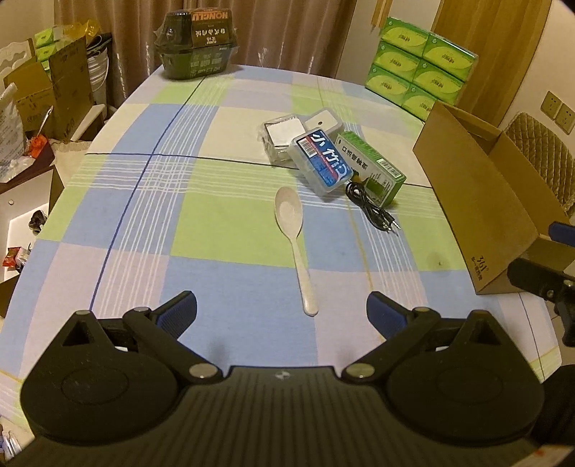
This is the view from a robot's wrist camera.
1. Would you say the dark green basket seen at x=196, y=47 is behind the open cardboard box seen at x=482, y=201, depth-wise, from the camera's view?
yep
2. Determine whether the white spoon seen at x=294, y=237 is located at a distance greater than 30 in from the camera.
nope
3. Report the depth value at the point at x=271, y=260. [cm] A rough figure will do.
approximately 28 cm
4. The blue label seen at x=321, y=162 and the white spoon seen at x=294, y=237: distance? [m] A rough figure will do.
approximately 0.11 m
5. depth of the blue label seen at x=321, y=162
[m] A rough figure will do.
approximately 0.34 m
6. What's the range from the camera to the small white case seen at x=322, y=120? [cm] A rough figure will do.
approximately 41 cm
